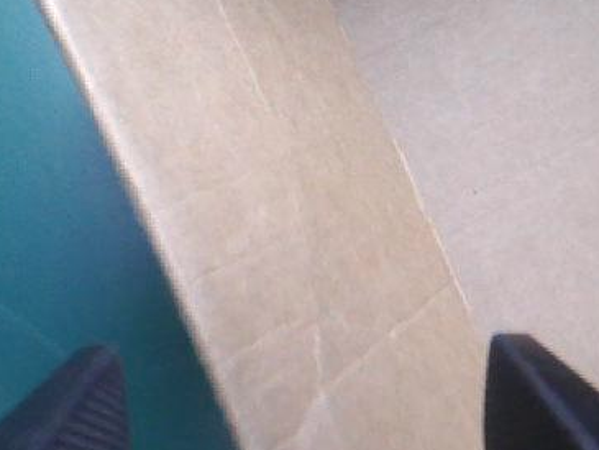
left or right from the jaws to the box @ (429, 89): right
distance camera to the box (cm): 27.9
EE-frame vertical error the box (cm; use signs: + is up): 0.4
